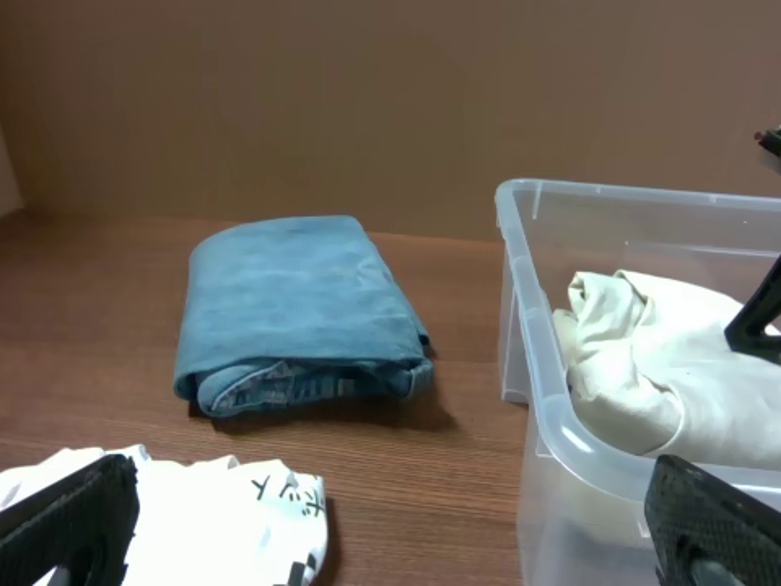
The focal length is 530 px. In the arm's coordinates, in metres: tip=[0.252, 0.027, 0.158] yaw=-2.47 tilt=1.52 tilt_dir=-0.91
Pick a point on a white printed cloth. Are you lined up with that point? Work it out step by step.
White printed cloth: pixel (218, 505)
Going straight down, the gripper lands: below the picture
Offset right in the picture ≈ -0.078 m
Offset up in the picture ≈ 0.103 m
Picture right, in the arm's axes = (cos(yaw), sin(yaw)) = (cos(-2.47), sin(-2.47)) = (-0.783, -0.622)
Picture up, in the arm's axes = (-sin(yaw), cos(yaw)) = (0.622, -0.783)
Move = offset right * picture right + offset up * picture up = -0.078 * (-0.783, -0.622) + 0.103 * (0.622, -0.783) = (0.125, -0.032) m
Target = tip + move = (0.252, 0.027) + (0.125, -0.032) = (0.377, -0.005) m
Distance to move = sqrt(0.125^2 + (-0.032)^2) = 0.129 m
Lined up (within 0.02 m)? 0.129 >= 0.02, so no
